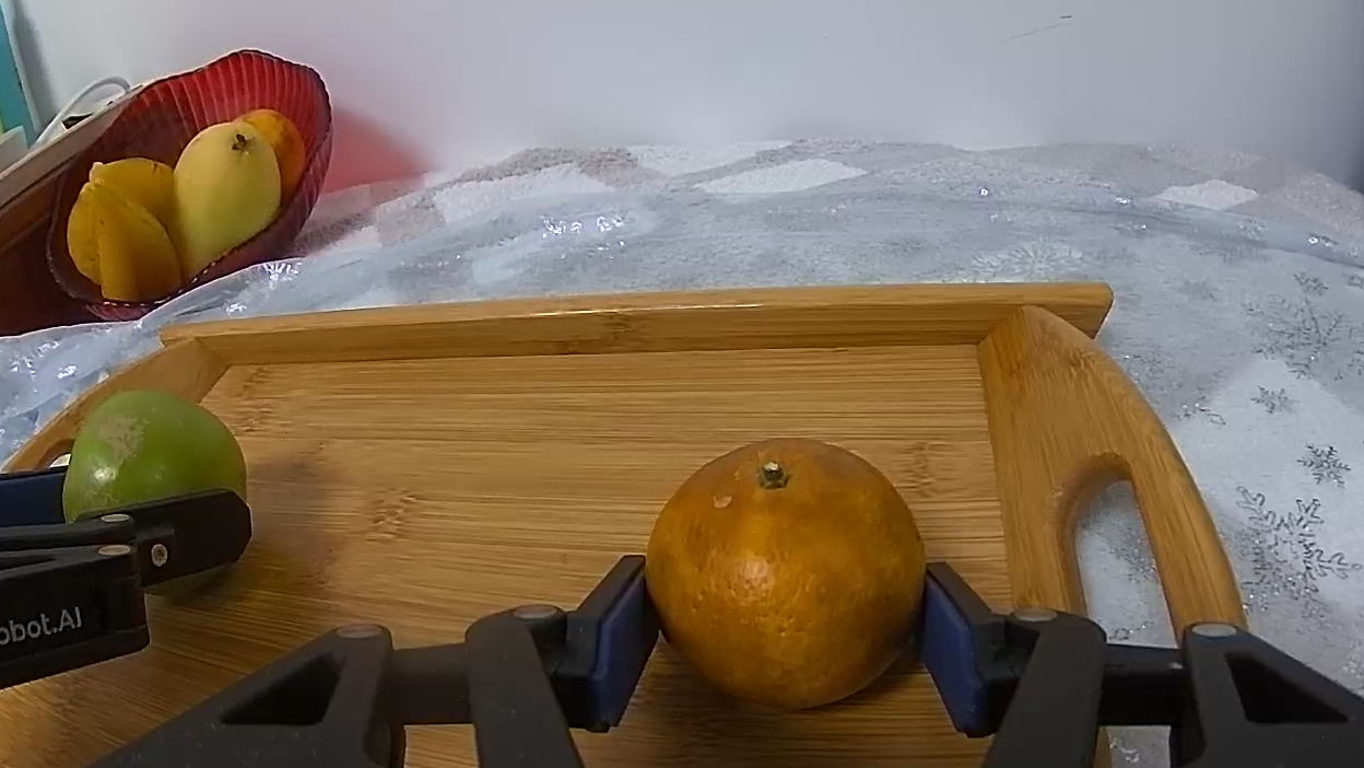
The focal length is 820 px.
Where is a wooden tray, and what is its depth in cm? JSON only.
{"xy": [446, 466], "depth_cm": 23.1}
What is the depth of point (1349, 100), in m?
0.47
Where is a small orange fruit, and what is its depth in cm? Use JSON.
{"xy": [786, 560], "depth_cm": 12.0}
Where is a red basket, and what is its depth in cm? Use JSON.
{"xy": [179, 106], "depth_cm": 45.6}
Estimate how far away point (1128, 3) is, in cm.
46.1
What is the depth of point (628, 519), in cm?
20.7
